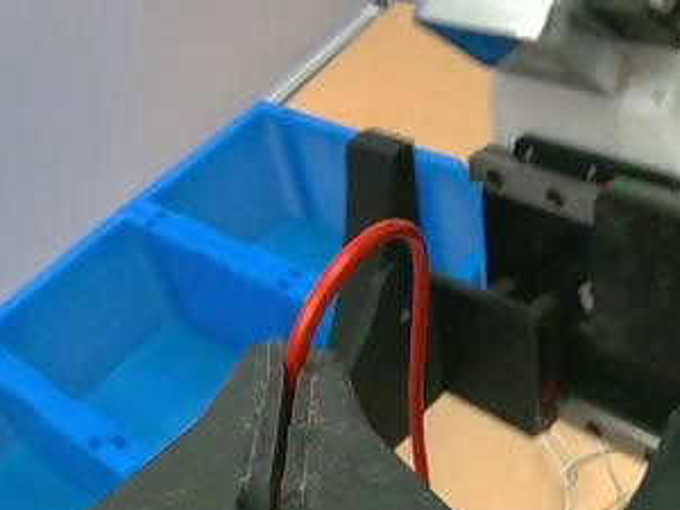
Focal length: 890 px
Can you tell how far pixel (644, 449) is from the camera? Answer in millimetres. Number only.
261
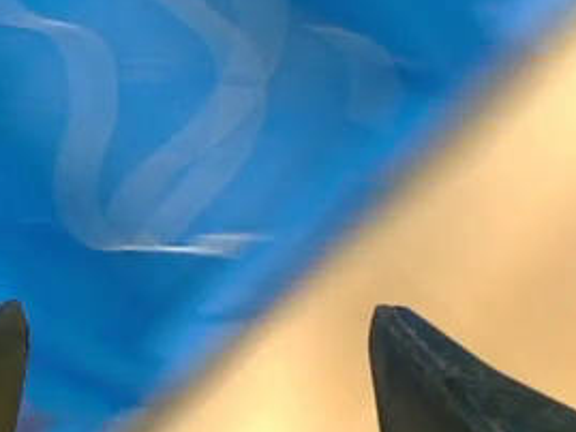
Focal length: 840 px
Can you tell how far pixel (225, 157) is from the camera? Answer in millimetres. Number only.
332
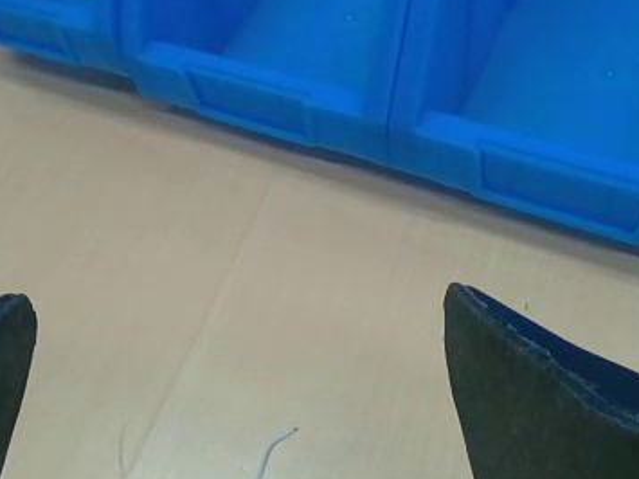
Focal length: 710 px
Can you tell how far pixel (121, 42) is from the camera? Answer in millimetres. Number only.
360
